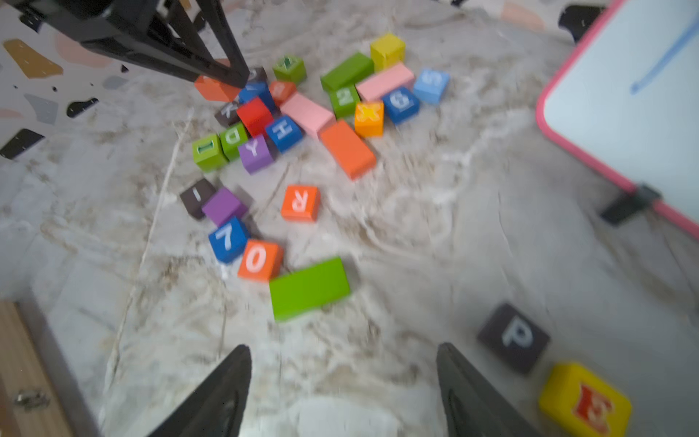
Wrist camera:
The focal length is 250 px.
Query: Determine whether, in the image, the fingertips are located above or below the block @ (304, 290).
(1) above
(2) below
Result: (2)
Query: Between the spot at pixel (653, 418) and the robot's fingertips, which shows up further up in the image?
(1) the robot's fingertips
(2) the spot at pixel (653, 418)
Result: (1)
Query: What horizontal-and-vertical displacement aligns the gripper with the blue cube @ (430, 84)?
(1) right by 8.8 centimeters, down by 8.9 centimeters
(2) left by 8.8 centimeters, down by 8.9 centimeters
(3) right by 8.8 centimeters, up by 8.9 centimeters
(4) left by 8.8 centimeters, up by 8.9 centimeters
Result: (3)
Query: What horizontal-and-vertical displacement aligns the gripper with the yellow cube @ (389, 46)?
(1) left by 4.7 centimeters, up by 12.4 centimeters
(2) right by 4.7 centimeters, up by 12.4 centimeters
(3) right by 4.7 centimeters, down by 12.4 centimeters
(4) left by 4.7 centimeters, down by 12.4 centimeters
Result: (2)
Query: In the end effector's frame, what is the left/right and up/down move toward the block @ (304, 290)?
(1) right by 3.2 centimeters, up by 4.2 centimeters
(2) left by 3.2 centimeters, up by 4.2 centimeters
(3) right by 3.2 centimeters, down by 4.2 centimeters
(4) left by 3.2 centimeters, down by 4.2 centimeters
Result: (4)
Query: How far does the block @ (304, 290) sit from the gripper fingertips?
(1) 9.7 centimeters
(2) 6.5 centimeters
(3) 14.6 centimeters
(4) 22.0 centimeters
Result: (1)
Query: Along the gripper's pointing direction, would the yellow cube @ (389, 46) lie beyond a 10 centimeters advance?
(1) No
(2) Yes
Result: (2)
